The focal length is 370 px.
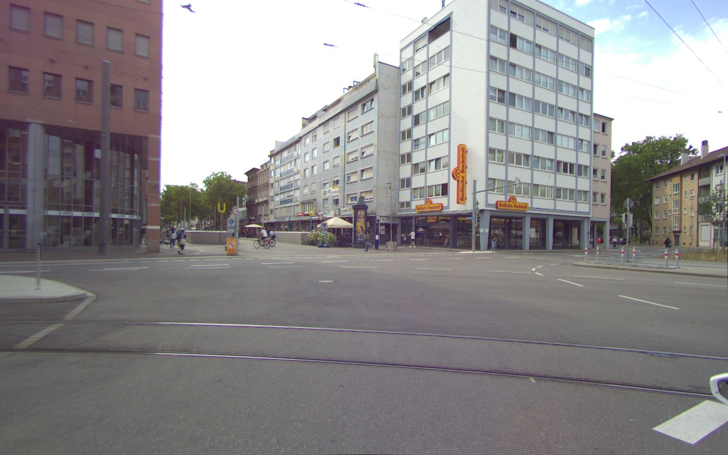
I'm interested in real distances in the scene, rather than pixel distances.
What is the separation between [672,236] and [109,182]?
83.8m

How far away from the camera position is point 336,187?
55.2 meters

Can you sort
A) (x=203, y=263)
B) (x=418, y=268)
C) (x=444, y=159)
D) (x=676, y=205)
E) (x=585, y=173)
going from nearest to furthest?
(x=418, y=268)
(x=203, y=263)
(x=444, y=159)
(x=585, y=173)
(x=676, y=205)

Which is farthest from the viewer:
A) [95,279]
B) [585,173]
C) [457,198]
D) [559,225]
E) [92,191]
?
[559,225]

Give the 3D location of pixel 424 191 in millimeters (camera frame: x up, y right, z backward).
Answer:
(4234, 6503, -42305)

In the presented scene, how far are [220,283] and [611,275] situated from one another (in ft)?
40.5

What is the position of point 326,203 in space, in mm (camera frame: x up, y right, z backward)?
(4069, -6307, -58296)

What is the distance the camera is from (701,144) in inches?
2460

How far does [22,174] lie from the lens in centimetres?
2258

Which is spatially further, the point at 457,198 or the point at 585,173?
the point at 585,173

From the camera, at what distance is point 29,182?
65.7ft

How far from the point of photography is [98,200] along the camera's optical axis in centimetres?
2006

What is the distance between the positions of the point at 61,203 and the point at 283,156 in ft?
179

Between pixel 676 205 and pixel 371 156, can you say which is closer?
pixel 371 156

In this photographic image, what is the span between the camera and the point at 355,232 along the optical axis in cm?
3939

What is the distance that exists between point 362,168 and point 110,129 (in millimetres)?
30734

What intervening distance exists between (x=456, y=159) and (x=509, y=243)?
10871 millimetres

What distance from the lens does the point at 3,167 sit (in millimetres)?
20337

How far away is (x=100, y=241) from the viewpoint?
2012 centimetres

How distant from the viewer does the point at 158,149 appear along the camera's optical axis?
2301cm

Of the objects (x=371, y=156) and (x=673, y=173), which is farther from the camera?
(x=673, y=173)

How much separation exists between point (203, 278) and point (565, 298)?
901cm

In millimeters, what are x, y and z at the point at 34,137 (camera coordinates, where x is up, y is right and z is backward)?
(4791, -17891, -20112)
